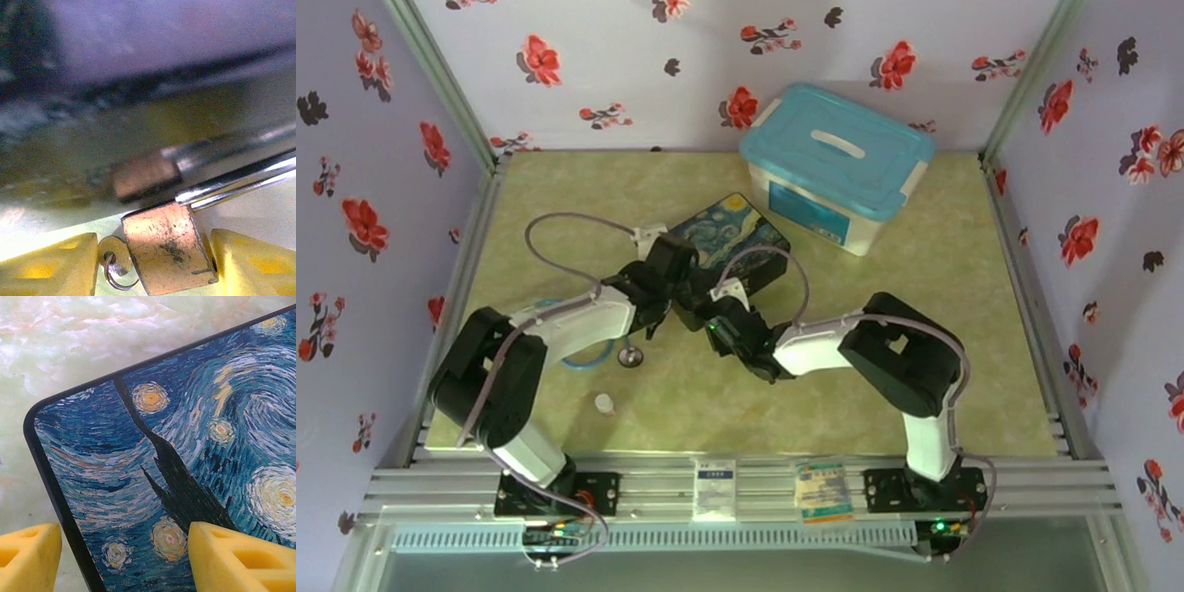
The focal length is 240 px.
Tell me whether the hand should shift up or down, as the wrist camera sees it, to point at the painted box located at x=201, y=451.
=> Shift up.
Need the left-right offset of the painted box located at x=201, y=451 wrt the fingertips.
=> 1.4 inches right.
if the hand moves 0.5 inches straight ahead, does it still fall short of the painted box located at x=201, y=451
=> Yes
